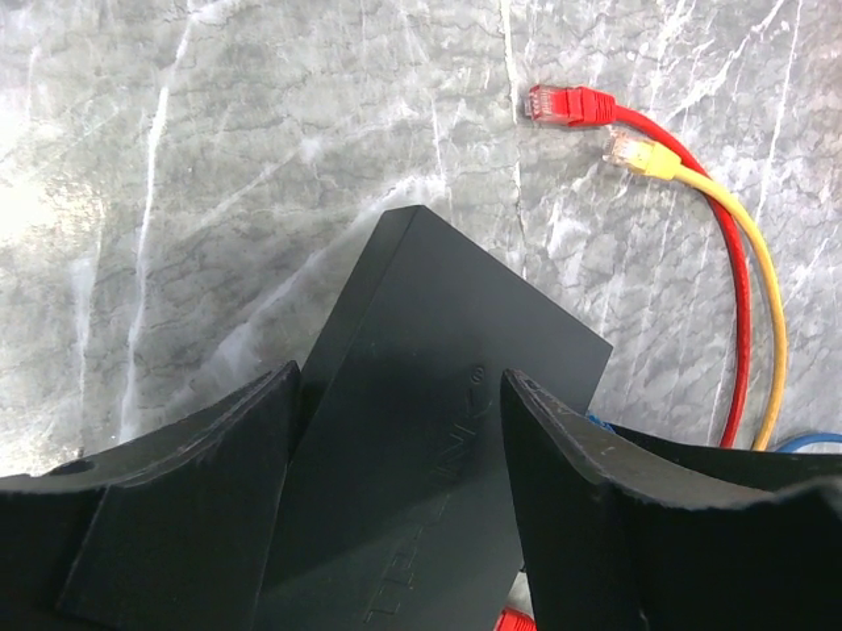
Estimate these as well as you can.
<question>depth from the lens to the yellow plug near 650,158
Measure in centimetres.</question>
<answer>22.1cm.</answer>
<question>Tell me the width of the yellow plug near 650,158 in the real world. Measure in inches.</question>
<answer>0.5in.</answer>
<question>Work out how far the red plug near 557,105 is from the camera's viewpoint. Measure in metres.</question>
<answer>0.197m.</answer>
